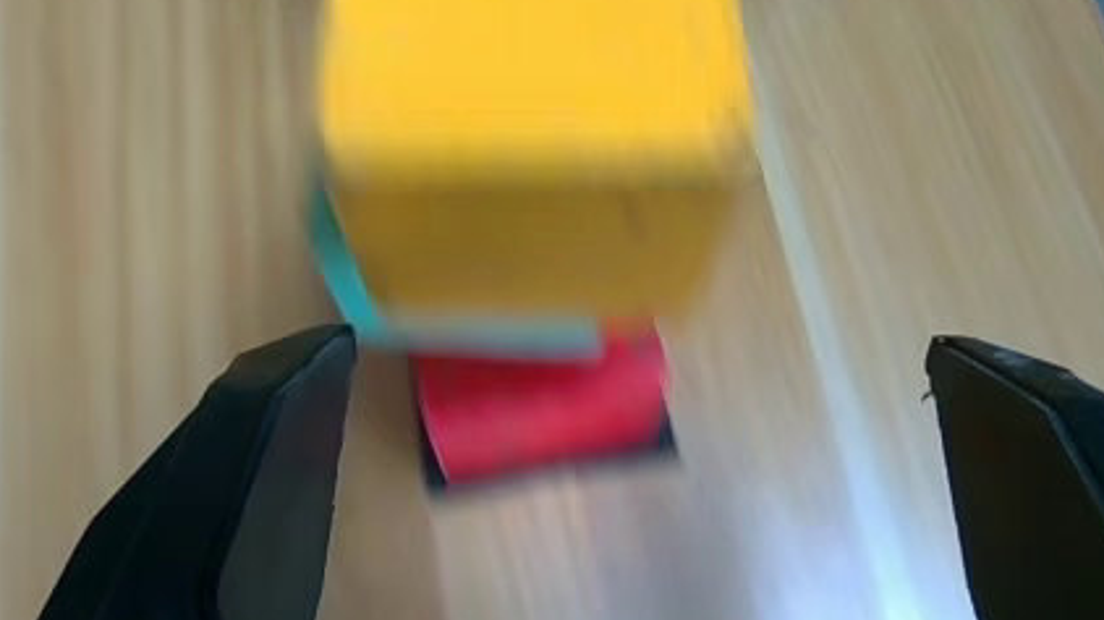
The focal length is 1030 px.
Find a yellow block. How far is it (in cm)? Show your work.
Location: (537, 126)
Edge pixels: (323, 65), (746, 65)
Span in the image = 746 - 323 = 423 px
True span: about 3.8 cm
Distance = focal length * true span / span in the image = 1030 * 3.8 / 423 = 9.3 cm
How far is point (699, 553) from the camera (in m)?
0.187
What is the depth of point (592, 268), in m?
0.108
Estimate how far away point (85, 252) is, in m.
0.205
